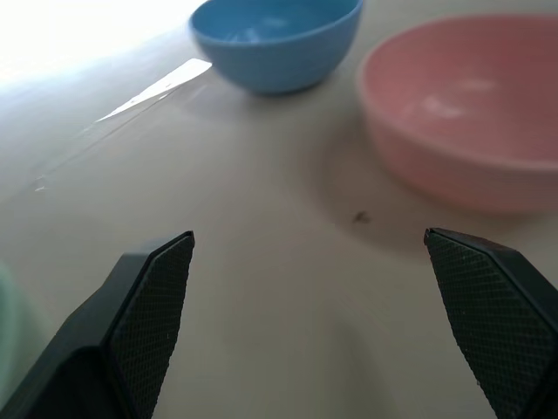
**Question:** Compute the depth of the surface at (234, 161) in camera coordinates. Report lengths in centimeters. A rough figure will do.
**Answer:** 23

**Question:** How far is the surface at (132, 57) from where the picture was taken in centimeters? A rough figure will do.
**Answer:** 37

**Question:** For this image, determine the depth of the surface at (350, 34). Report lengths in centimeters. A rough figure will do.
**Answer:** 23

**Question:** Estimate depth: the surface at (520, 277). Report lengths in centimeters. A rough figure will do.
**Answer:** 7

